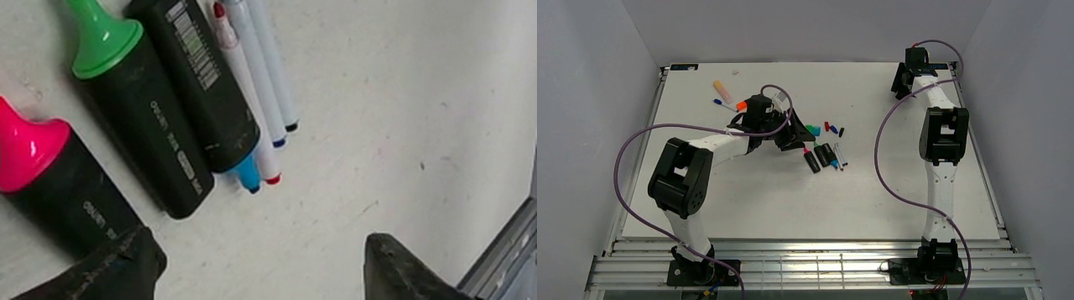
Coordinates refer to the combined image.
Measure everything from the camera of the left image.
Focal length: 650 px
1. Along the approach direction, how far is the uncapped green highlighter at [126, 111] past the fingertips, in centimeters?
about 6.0 cm
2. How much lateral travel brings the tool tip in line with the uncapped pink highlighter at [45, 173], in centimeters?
left: 6.1 cm
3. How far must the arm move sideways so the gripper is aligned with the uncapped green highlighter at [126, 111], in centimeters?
left: 4.3 cm
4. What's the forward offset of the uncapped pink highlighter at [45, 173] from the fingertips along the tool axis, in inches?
about 1.2 in
